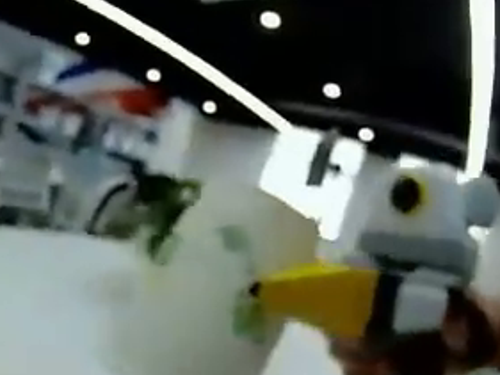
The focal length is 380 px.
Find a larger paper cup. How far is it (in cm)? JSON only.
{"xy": [191, 342], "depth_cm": 12.0}
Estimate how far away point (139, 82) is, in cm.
579.7
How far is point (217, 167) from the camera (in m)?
6.82
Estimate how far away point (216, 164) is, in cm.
683.7
